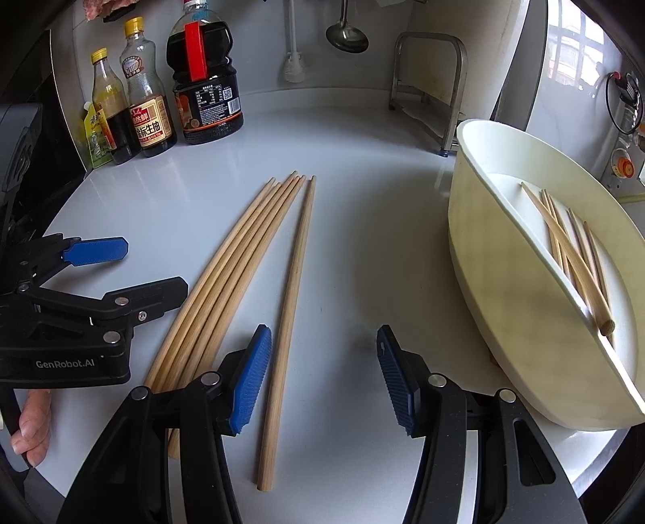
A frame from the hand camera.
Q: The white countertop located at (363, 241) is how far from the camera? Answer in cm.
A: 17.5
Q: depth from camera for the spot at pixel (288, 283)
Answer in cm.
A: 15.1
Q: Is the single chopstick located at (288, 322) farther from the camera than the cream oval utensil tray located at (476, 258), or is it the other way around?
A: single chopstick
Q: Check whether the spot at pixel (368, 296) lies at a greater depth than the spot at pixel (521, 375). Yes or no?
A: Yes.
